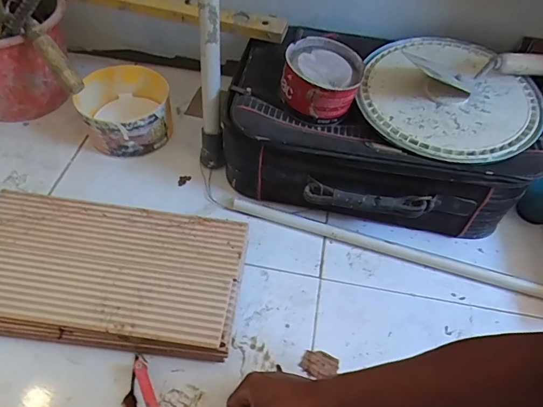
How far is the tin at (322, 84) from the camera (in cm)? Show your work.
Edges: (322, 36), (322, 120)
Physical size ≈ 13.9 cm
Apparent size = 120 - 36 = 84 px
Focal length ≈ 410 px
Distance = focal length × physical size / apparent size = 410 × 13.9 / 84 = 67.8 cm
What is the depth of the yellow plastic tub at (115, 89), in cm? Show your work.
Edges: (74, 108), (171, 108)
Physical size ≈ 19.1 cm
Apparent size = 171 - 74 = 97 px
Distance = focal length × physical size / apparent size = 410 × 19.1 / 97 = 80.7 cm
